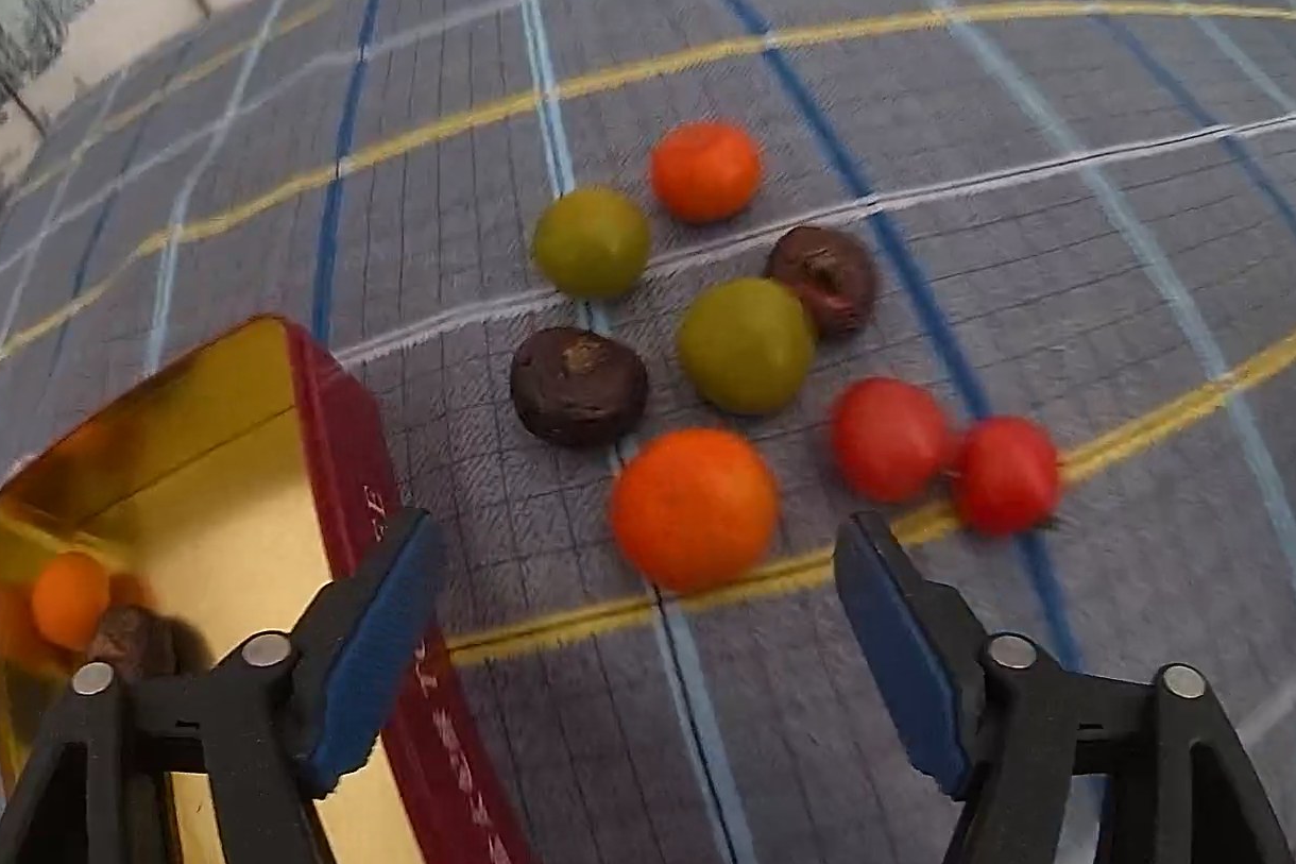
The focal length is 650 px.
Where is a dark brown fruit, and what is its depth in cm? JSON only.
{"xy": [578, 388], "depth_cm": 17.3}
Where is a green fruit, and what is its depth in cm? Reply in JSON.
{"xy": [743, 340], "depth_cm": 16.6}
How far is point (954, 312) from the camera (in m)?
0.19
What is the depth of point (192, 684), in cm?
6.2
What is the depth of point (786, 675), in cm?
14.6
